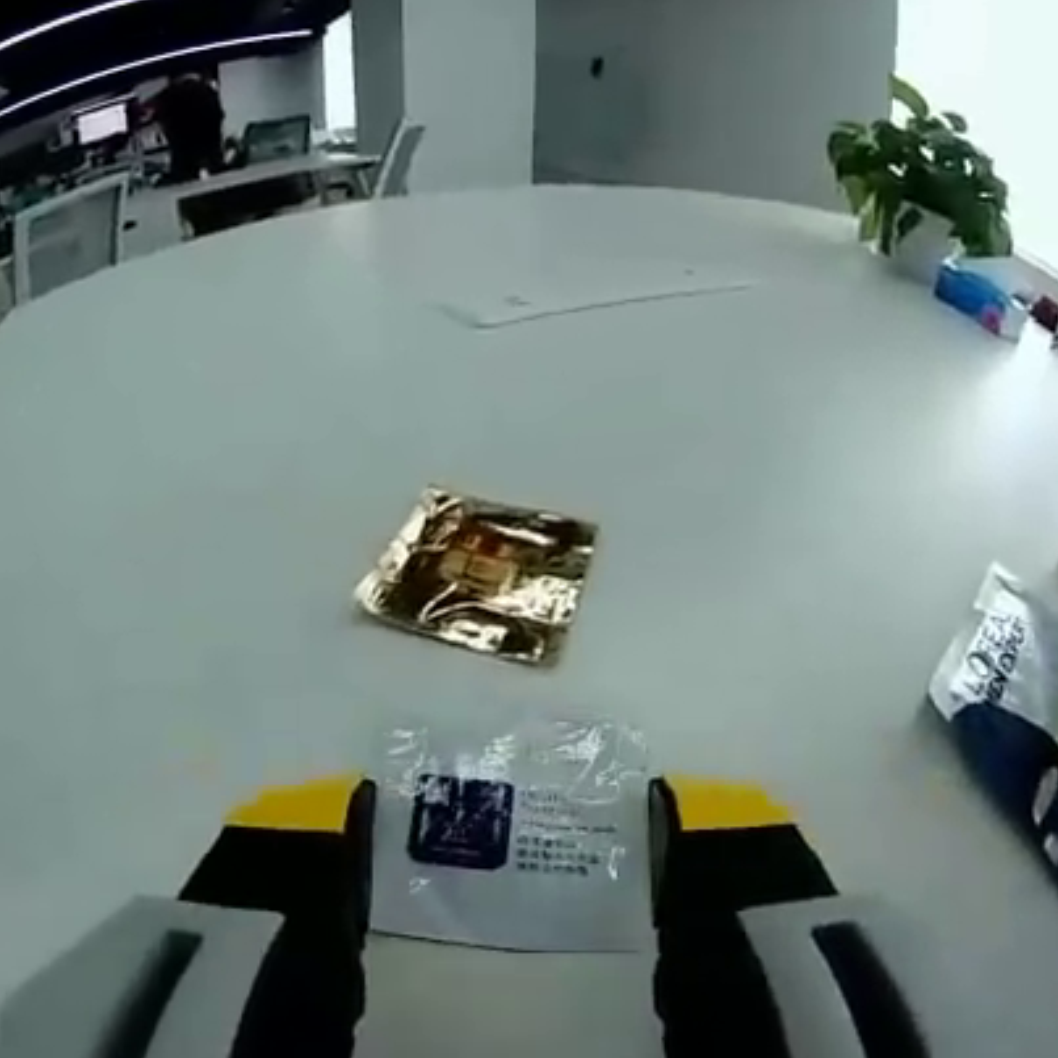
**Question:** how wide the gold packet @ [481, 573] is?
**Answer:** roughly 2.6 inches

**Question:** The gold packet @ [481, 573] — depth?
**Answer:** roughly 6.9 inches

